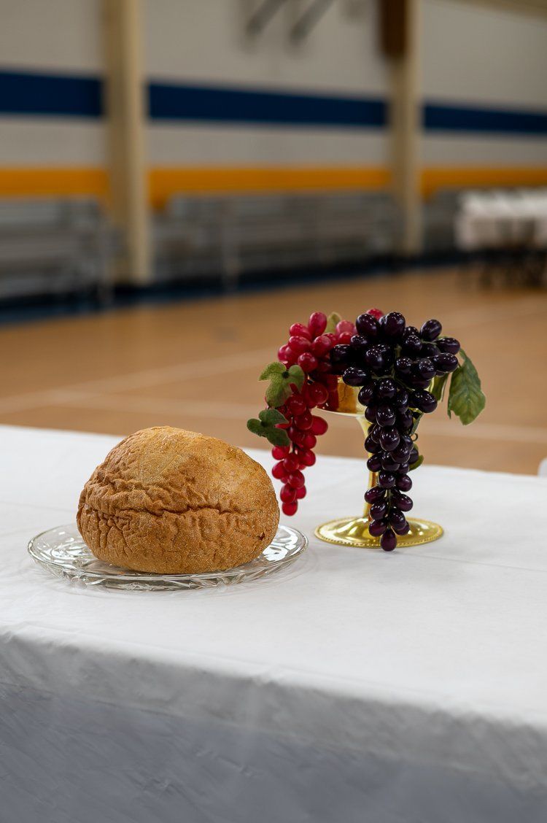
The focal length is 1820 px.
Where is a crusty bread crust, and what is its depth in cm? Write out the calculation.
Position in the image: (177, 503)
Opposite edges: (79, 502), (277, 507)
Size in the image = sqrt((277 - 79)^2 + (507 - 502)^2) = 198 px
Actual size ≈ 17.6 cm
Distance from the camera = focal length * actual size / size in the image = 1820 * 17.6 / 198 = 161.8 cm
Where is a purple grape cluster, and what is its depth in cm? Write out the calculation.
Position in the image: (392, 404)
Opposite edges: (387, 551), (397, 312)
Size in the image = sqrt((397 - 387)^2 + (551 - 312)^2) = 239 px
Actual size ≈ 22.0 cm
Distance from the camera = focal length * actual size / size in the image = 1820 * 22.0 / 239 = 167.5 cm
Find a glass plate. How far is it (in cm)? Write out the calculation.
Position in the image: (102, 573)
Opposite edges: (30, 554), (292, 561)
Size in the image = sqrt((292 - 30)^2 + (561 - 554)^2) = 262 px
Actual size ≈ 23.9 cm
Distance from the camera = focal length * actual size / size in the image = 1820 * 23.9 / 262 = 166.0 cm
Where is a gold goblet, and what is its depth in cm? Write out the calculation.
Position in the image: (361, 524)
Opposite edges: (338, 381), (379, 547)
Size in the image = sqrt((379 - 338)^2 + (547 - 381)^2) = 171 px
Actual size ≈ 16.5 cm
Distance from the camera = focal length * actual size / size in the image = 1820 * 16.5 / 171 = 175.6 cm
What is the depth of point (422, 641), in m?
1.47
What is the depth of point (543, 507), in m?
1.87
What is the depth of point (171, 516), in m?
1.60
